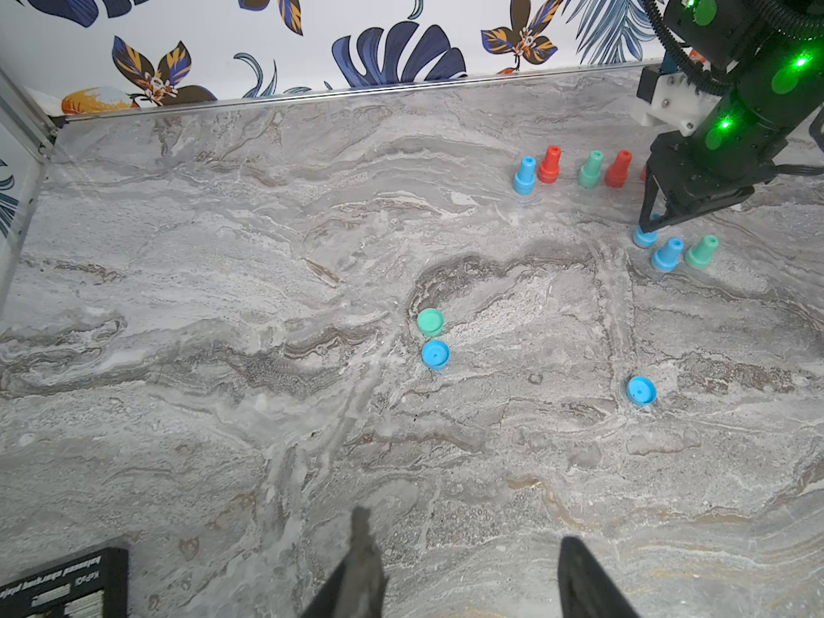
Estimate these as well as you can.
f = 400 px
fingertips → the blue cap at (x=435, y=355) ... 28 cm
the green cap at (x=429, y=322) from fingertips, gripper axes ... Left 4 cm, down 8 cm, forward 30 cm
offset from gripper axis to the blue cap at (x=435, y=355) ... Left 3 cm, down 10 cm
